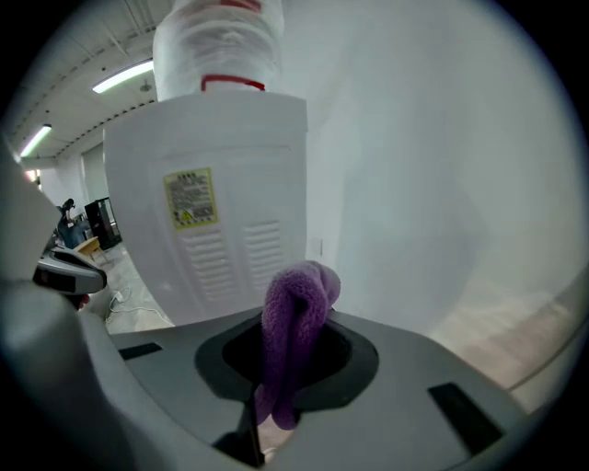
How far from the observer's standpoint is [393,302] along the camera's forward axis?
35.1cm

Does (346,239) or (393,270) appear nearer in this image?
(393,270)

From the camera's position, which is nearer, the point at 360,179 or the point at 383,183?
the point at 383,183

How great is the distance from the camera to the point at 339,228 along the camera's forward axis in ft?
1.77

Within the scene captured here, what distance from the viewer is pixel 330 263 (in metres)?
0.64

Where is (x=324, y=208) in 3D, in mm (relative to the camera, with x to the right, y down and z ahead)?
(140, -130, 603)

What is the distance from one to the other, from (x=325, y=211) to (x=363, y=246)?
239mm

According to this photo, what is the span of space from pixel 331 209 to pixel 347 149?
0.779 ft

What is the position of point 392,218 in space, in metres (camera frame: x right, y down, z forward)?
(0.269, -0.052, 0.327)

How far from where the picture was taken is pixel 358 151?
0.37 metres

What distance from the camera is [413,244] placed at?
28.0cm

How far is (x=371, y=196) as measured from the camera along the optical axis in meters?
0.38

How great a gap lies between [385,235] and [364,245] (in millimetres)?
88

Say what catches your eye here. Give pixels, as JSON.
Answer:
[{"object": "white wall", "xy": [433, 184]}, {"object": "water dispenser", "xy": [217, 230]}, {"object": "purple cloth", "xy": [294, 316]}]

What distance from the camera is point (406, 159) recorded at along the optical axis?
0.25 meters

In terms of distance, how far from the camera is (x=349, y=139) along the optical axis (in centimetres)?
38.1

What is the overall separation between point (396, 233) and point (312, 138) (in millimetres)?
527

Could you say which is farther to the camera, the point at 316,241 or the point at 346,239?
the point at 316,241
